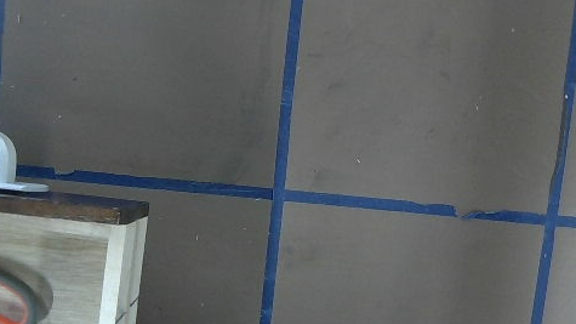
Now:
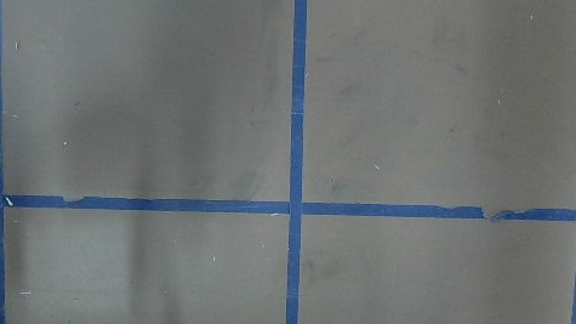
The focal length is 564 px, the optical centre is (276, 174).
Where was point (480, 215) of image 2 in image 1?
[453, 213]
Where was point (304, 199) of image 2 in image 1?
[287, 187]
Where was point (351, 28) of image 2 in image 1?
[343, 27]
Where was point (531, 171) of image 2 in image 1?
[503, 175]
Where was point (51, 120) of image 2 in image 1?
[48, 93]
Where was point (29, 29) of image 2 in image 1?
[33, 4]
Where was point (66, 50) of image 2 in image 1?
[67, 26]
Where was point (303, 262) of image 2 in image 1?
[282, 247]
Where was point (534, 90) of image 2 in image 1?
[510, 99]
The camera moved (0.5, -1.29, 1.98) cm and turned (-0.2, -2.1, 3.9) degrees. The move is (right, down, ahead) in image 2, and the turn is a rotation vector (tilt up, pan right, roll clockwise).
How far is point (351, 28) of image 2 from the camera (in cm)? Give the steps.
Same point in image 1: (343, 27)
Lens distortion: small
Corrected for the turn = (343, 27) rotated by (0.2, 2.1, -3.9) degrees = (354, 19)
Disparity in y = 19 - 28 = -9 px, too small to triangulate
Depth by eye ~ 44.9 cm
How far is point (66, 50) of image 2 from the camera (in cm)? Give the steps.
Same point in image 1: (67, 26)
Lens distortion: small
Corrected for the turn = (67, 26) rotated by (0.2, 2.1, -3.9) degrees = (81, 40)
Disparity in x = 81 - 66 = 15 px
Pixels from centre = 81 - 276 = -195 px
Depth = (focal length * move right - pixels from centre * move ahead) / disparity = (564 * 0.5 - (-195) * 1.98) / 15 = (282 - (-386.1)) / 15 = 668.1 / 15 = 44.5 cm
